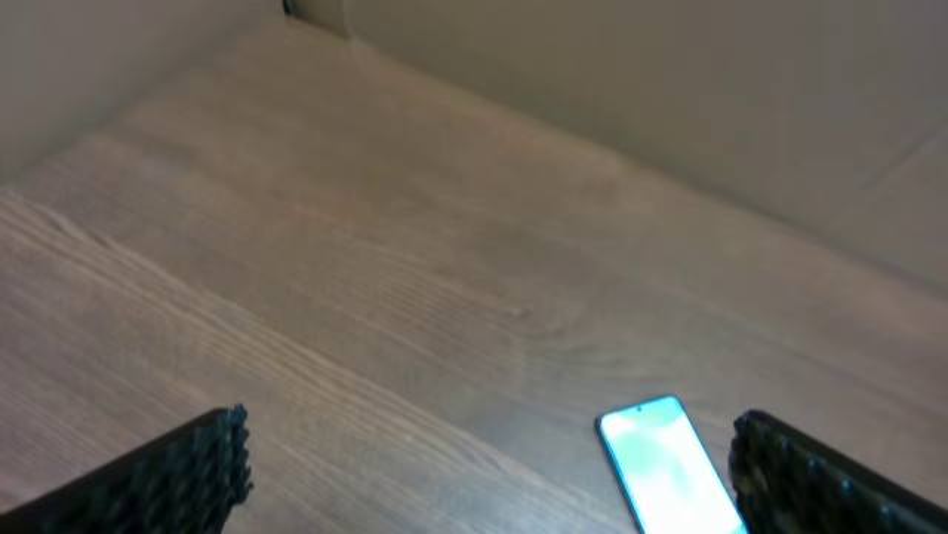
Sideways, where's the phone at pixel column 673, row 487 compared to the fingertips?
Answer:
Looks like 14.6 cm to the right.
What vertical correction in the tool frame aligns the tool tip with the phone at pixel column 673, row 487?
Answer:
It's 22.7 cm down.
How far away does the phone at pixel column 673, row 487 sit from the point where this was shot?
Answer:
Roughly 35.1 cm from the viewpoint.
